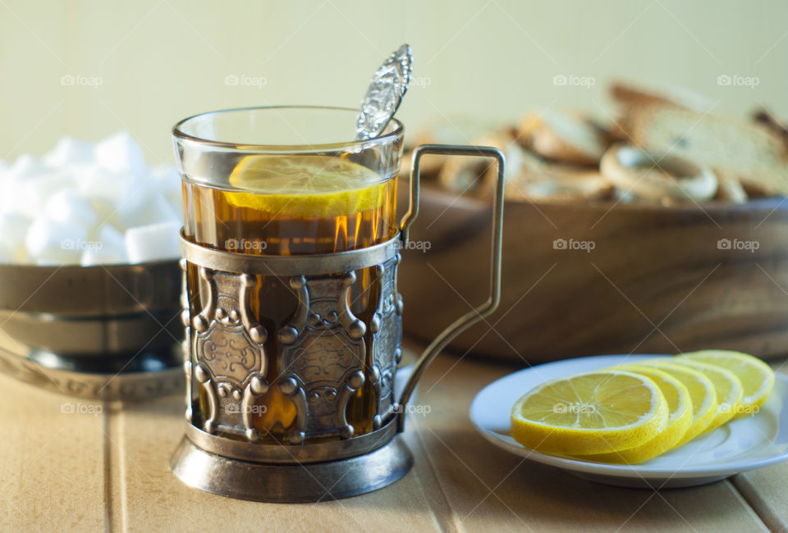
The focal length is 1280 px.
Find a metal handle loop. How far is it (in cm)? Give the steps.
Pixel: (495, 255)
Endpoints: (401, 430), (470, 147)
Span in pixels = √((470 − 401)² + (430 − 147)²) = 291 px
Physical span ≈ 9.5 cm
Distance = focal length × physical span ÷ span in pixels = 1280 × 9.5 ÷ 291 = 41.8 cm
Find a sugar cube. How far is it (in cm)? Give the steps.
Pixel: (55, 241)
Endpoints: (25, 240), (88, 243)
Span in pixels = √((88 − 25)² + (243 − 240)²) = 63 px
Physical span ≈ 2.3 cm
Distance = focal length × physical span ÷ span in pixels = 1280 × 2.3 ÷ 63 = 46.7 cm
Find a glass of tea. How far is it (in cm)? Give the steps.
Pixel: (299, 301)
Endpoints: (292, 501), (305, 107)
Span in pixels = √((305 − 292)² + (501 − 107)²) = 394 px
Physical span ≈ 12.4 cm
Distance = focal length × physical span ÷ span in pixels = 1280 × 12.4 ÷ 394 = 40.3 cm
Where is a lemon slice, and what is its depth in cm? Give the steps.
Pixel: (304, 186)
Endpoints: (229, 179), (385, 189)
Span in pixels = √((385 − 229)² + (189 − 179)²) = 156 px
Physical span ≈ 4.7 cm
Distance = focal length × physical span ÷ span in pixels = 1280 × 4.7 ÷ 156 = 38.6 cm
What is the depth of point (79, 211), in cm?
47.7
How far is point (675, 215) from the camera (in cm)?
49.1
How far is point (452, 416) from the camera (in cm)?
47.8
